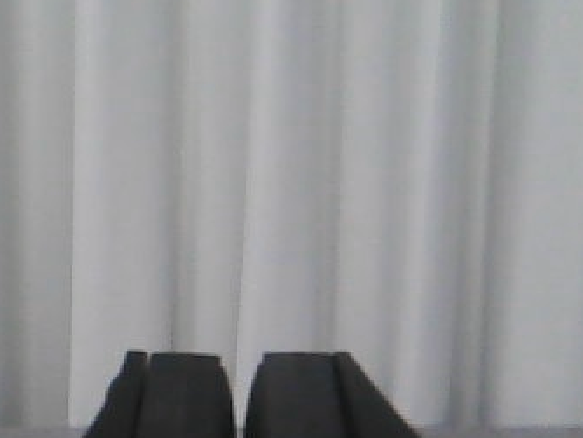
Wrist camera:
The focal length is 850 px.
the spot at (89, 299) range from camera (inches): 28.5
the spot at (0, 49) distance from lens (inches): 27.5
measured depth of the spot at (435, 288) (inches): 30.2
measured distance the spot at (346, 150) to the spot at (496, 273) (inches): 7.1
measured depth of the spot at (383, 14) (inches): 28.5
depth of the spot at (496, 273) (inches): 31.2
